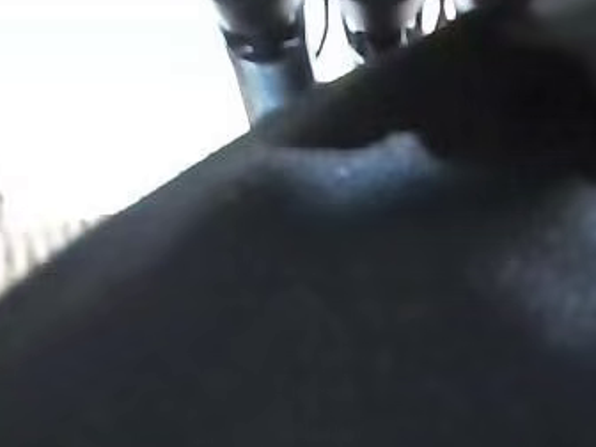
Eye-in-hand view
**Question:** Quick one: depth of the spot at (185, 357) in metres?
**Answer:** 0.066 m

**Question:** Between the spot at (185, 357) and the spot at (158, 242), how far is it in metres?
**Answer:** 0.014 m

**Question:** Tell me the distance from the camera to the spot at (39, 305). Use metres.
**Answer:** 0.073 m

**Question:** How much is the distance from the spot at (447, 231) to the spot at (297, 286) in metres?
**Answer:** 0.019 m

